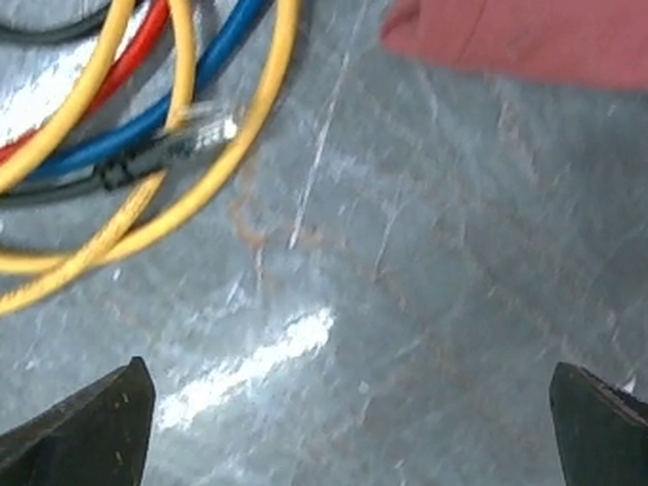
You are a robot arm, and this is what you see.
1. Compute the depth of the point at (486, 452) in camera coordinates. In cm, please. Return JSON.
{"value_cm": 24.2}
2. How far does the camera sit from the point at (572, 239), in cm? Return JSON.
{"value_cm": 22.5}
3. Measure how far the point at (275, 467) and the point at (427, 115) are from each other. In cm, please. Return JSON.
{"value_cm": 12.7}
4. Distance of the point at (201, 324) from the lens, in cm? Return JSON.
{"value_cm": 24.2}
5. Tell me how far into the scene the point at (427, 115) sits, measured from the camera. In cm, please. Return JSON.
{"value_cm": 22.1}
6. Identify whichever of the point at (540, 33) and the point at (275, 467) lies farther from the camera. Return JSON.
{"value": "point at (275, 467)"}
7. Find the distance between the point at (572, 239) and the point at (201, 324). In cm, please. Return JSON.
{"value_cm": 12.0}
